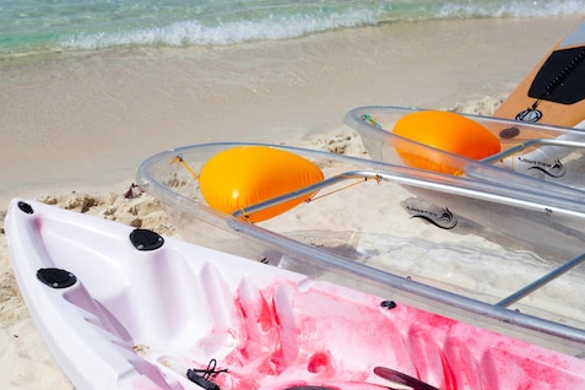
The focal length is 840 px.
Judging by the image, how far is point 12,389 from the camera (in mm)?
2665

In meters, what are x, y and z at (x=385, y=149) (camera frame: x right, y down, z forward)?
(0.43, -0.21, 3.93)

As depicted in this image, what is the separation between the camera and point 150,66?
20.4 ft

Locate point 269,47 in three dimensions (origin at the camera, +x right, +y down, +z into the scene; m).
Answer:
(-0.19, -1.22, 6.96)

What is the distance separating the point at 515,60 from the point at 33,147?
4001 mm

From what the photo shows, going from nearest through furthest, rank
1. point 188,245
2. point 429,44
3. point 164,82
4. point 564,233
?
point 188,245, point 564,233, point 164,82, point 429,44

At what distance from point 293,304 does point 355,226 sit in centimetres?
126

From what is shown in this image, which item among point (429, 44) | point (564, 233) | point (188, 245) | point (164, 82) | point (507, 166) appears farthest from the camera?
point (429, 44)

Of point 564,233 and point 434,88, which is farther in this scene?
point 434,88

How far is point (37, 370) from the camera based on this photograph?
9.03ft

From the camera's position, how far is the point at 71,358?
2195 mm

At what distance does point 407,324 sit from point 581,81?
252 cm

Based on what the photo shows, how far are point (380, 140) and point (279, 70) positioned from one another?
246cm

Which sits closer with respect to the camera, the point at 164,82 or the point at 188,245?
the point at 188,245

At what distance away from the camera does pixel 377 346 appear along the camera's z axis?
7.90 ft

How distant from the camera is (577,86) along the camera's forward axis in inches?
171

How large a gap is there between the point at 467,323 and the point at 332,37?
5171 mm

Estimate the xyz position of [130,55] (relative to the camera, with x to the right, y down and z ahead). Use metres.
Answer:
(-1.26, -1.08, 6.51)

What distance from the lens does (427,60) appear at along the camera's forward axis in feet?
22.1

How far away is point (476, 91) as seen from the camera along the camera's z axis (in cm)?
592

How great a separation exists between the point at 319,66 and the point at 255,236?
365cm

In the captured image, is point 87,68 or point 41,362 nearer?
point 41,362

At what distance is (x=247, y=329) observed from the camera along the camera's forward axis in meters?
2.65
